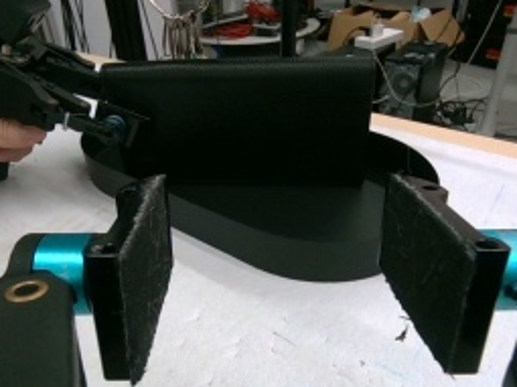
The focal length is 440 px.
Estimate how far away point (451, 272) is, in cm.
8.2
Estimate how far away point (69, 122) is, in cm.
30.4
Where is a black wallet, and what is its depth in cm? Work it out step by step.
Pixel: (258, 120)
Opposite edges: (144, 120), (367, 120)
Span in pixels = 367 - 144 = 223 px
True span: about 16.1 cm
Depth = focal length * true span / span in pixels = 440 * 16.1 / 223 = 31.8 cm
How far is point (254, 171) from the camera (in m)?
0.339
